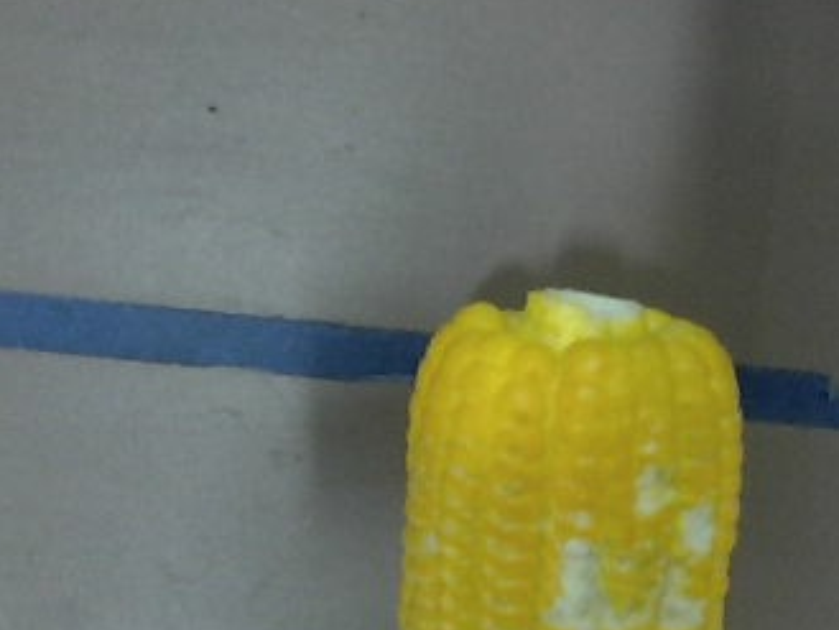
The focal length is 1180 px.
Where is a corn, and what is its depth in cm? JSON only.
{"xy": [575, 432], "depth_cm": 16.1}
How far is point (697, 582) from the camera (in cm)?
17.0
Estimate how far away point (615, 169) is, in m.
0.200
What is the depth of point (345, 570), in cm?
21.2
